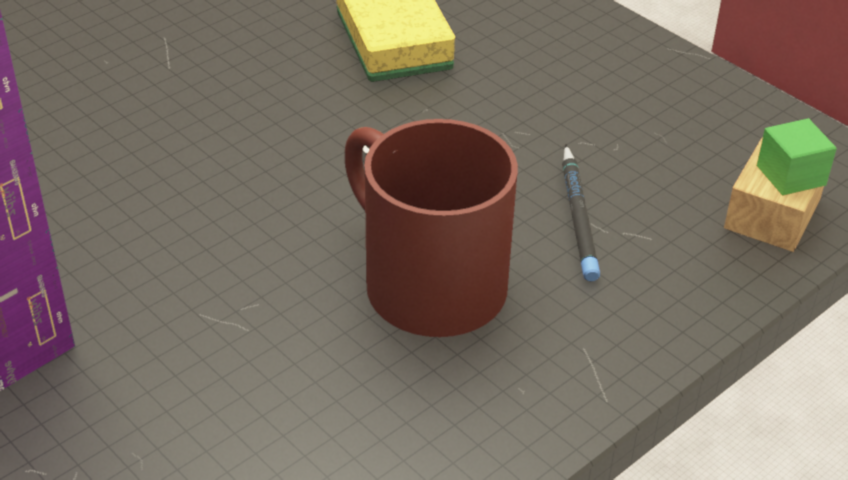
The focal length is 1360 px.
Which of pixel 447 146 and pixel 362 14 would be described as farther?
pixel 362 14

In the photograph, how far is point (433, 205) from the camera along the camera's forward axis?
73.5 cm

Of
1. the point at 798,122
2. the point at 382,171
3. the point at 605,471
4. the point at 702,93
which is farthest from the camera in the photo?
the point at 702,93

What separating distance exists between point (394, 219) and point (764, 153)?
0.739ft

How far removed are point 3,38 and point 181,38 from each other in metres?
0.340

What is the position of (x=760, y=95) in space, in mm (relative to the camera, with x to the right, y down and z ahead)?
(214, -92, 863)

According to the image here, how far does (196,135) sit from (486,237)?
240 millimetres

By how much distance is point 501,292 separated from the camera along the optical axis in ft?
2.313

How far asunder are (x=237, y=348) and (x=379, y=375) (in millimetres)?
75

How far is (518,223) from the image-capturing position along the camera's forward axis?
2.517ft

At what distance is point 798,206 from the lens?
2.412 ft

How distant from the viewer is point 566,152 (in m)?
0.805

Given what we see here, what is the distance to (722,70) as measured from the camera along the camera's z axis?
88.3cm

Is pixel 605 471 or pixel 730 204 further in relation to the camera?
pixel 730 204

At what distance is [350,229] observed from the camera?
0.761m

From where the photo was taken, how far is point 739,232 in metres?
0.763

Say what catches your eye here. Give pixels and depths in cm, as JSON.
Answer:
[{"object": "pen", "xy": [580, 217], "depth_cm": 75.8}, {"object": "sponge", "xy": [398, 37], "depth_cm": 85.8}]

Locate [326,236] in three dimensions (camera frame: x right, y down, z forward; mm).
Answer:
(-54, -2, 756)
